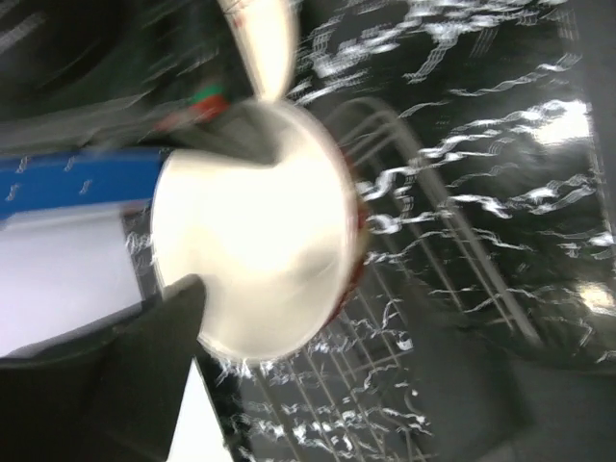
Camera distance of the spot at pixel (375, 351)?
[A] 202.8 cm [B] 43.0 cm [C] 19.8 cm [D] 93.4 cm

B

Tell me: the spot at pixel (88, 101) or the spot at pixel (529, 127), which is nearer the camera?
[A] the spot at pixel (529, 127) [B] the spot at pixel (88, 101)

B

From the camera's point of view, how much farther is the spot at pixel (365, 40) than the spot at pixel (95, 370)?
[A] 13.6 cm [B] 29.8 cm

B

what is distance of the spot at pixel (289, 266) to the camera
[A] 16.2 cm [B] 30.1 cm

A

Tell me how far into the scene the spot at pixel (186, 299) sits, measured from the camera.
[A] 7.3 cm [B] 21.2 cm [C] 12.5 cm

C

